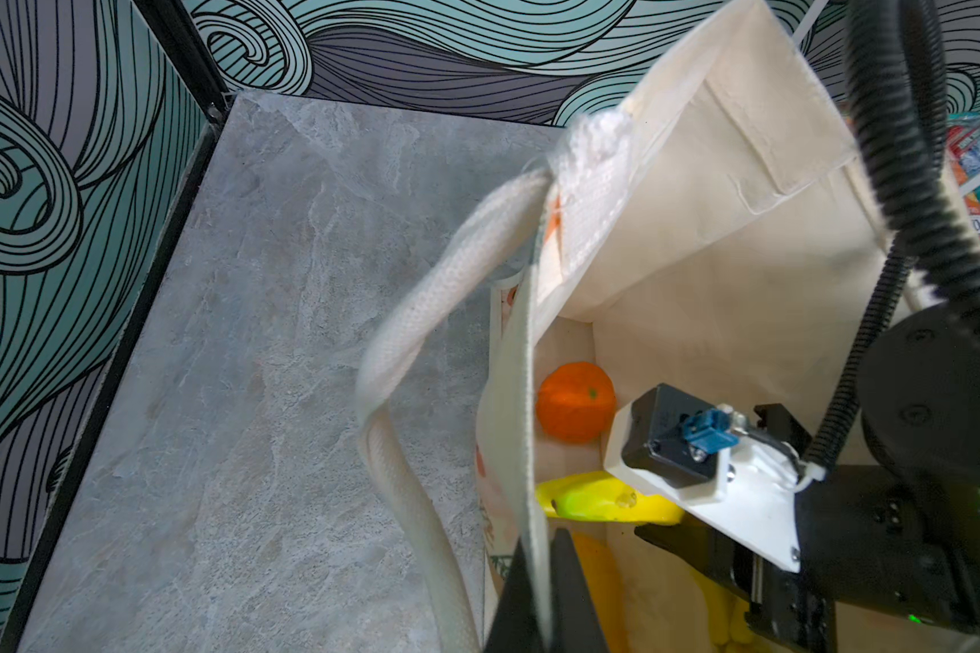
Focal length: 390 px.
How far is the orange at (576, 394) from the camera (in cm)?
32.3
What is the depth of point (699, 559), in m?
0.20
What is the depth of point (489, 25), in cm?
47.2
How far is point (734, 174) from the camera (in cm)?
17.8
